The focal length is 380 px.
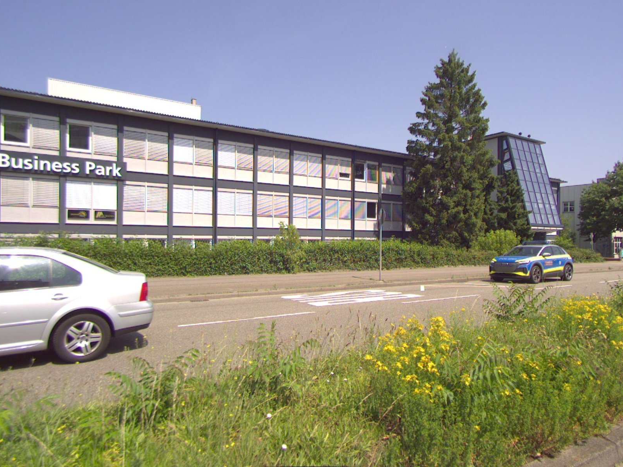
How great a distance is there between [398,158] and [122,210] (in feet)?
85.0

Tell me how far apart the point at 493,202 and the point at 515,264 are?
69.9ft

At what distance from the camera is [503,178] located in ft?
117

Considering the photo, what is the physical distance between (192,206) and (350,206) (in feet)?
47.2

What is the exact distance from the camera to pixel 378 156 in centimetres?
3744

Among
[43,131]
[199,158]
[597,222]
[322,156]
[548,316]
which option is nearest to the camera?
[548,316]

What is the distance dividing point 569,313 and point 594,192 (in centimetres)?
7098

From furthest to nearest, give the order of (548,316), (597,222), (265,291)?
1. (597,222)
2. (265,291)
3. (548,316)

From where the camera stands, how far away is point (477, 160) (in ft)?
107

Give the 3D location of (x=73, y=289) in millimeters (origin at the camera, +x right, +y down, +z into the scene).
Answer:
(-3026, 682, 4865)

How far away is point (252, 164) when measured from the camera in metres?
30.7

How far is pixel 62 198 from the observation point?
24239 millimetres

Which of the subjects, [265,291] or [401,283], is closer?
[265,291]

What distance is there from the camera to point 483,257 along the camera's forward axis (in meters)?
25.5

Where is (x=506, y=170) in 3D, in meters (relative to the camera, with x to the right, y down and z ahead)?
(18.07, -5.61, 35.51)

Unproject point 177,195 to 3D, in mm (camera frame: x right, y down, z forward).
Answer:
(-9752, -2665, 27901)

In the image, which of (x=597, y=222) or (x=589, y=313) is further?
(x=597, y=222)

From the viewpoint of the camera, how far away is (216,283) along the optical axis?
12.5 m

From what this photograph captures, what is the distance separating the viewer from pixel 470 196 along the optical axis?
31.3 m

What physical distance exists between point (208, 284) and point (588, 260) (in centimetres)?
3115

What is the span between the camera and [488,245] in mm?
26830

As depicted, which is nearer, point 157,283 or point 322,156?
point 157,283

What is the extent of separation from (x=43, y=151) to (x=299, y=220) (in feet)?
60.7
